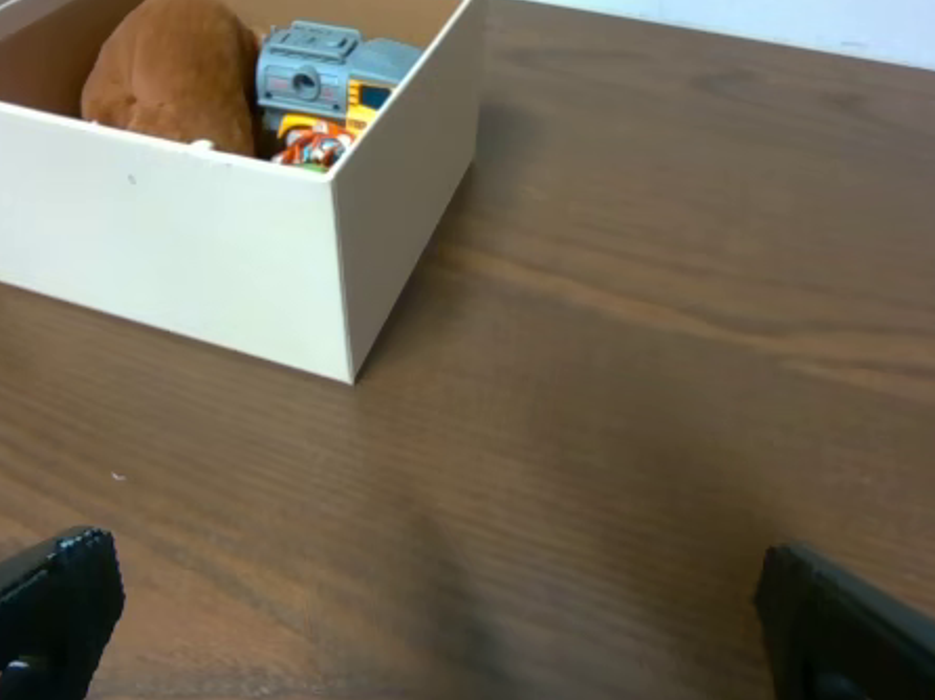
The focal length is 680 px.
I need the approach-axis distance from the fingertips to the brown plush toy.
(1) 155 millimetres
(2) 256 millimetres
2
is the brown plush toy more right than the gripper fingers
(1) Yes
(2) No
2
